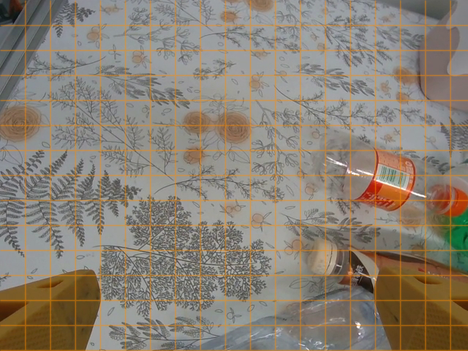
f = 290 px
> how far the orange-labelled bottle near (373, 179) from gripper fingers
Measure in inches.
~8.6 inches
